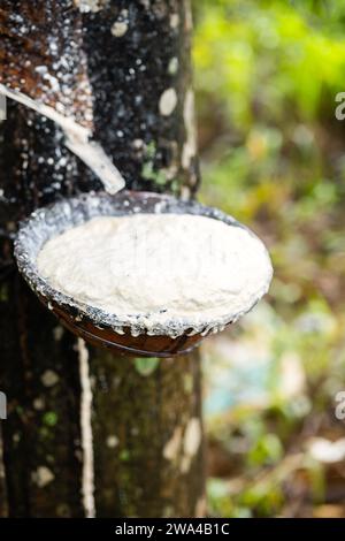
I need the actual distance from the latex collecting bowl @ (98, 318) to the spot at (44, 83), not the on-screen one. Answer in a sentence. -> A string stretched from the latex collecting bowl @ (98, 318) to the spot at (44, 83) would measure 171 mm.
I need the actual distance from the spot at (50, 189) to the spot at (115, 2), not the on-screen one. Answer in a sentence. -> A string stretched from the spot at (50, 189) to the spot at (115, 2) would measure 123 mm.
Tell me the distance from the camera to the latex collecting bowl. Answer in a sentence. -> From where the picture was taken, the latex collecting bowl is about 556 mm away.
